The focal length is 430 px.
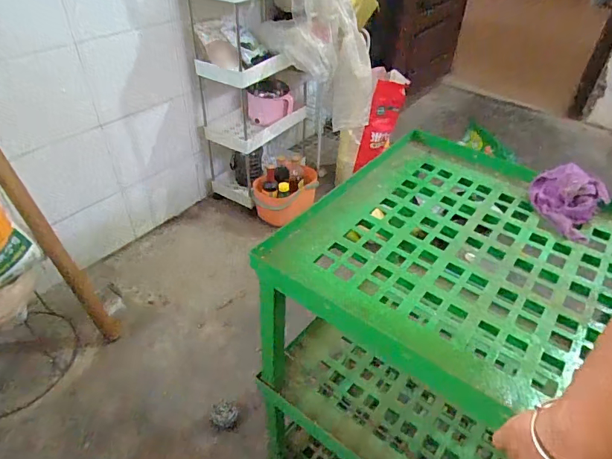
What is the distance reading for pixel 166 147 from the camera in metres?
1.60

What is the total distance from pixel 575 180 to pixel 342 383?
1.767 feet

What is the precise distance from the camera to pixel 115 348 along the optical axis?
1.34 meters

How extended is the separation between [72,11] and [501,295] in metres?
1.30

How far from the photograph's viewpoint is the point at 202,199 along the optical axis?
5.838 feet

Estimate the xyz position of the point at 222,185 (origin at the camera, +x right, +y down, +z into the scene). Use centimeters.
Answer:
(-34.7, -18.5, 178.2)

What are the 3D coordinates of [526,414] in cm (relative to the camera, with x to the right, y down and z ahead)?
(21.0, 17.7, 40.7)

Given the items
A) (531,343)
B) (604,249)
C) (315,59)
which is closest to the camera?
(531,343)

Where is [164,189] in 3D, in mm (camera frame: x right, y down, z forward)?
(-557, -156, 1673)

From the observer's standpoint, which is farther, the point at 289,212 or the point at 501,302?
the point at 289,212

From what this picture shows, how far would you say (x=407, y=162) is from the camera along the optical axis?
0.82m

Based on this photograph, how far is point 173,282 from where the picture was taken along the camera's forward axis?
4.929ft

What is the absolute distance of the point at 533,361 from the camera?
50.1 centimetres

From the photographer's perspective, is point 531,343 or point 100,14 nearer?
point 531,343

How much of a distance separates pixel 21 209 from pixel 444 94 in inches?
93.90

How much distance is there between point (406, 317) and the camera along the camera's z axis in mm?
547

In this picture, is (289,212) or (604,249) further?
(289,212)

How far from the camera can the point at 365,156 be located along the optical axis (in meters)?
1.82

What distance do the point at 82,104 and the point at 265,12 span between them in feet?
2.20

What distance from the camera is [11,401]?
1197mm

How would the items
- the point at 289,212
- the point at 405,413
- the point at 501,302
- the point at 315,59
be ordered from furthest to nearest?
the point at 289,212
the point at 315,59
the point at 405,413
the point at 501,302

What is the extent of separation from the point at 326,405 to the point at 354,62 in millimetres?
1221

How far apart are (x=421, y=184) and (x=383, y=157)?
0.312 feet
